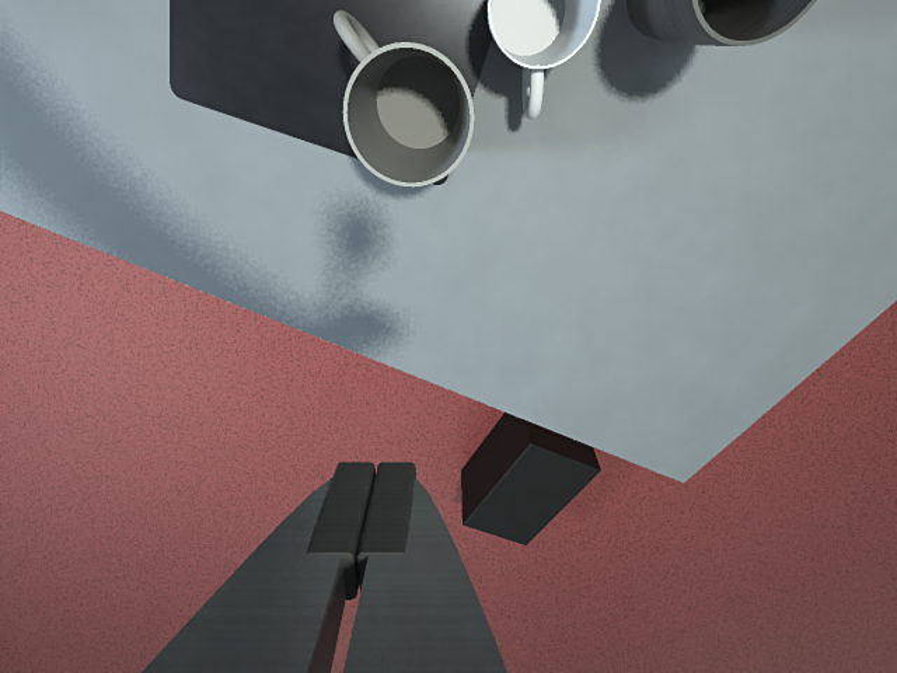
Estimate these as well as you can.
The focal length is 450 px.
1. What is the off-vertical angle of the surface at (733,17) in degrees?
3
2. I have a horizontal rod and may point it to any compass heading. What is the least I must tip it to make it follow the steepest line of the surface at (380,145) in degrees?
86
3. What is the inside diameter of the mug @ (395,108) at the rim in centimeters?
8.4
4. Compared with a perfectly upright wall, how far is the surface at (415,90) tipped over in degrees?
90
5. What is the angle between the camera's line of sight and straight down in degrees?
32
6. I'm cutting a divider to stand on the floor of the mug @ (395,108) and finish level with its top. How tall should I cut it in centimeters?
10.3
